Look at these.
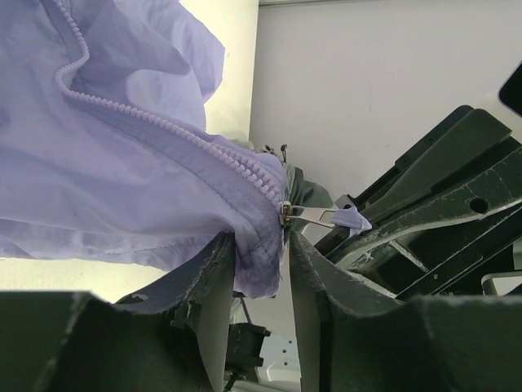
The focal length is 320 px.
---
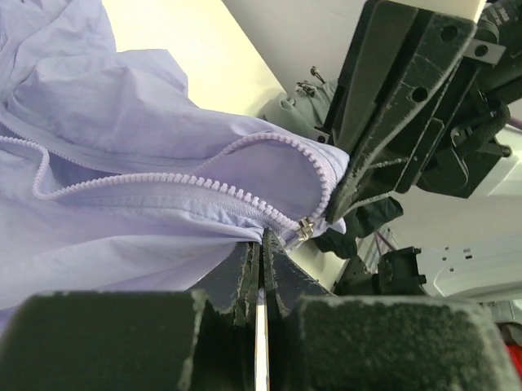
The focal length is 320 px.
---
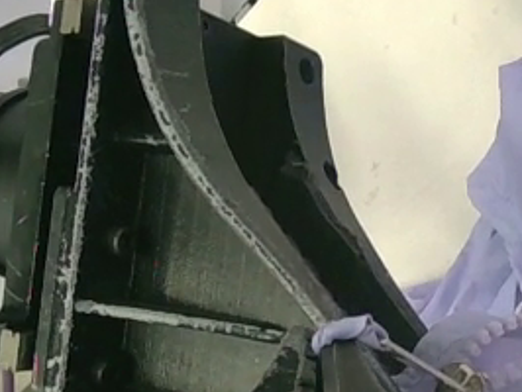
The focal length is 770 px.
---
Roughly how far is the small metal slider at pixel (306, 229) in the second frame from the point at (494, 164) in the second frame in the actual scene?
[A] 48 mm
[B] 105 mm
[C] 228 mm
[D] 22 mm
[C] 228 mm
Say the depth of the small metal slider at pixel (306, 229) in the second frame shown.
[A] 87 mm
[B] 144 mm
[B] 144 mm
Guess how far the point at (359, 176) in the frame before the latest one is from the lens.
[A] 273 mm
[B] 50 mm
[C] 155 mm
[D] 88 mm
[C] 155 mm
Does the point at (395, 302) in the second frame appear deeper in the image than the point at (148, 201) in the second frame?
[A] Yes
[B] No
[B] No
